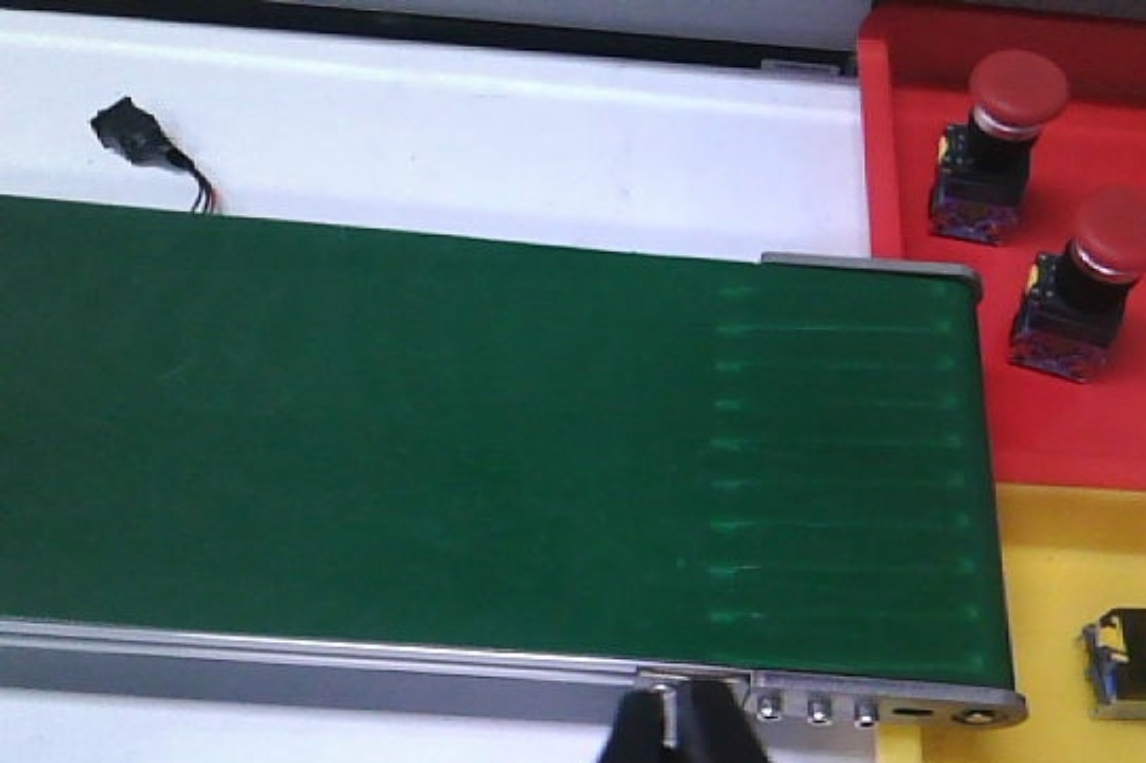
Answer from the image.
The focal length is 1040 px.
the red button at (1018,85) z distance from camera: 16 inches
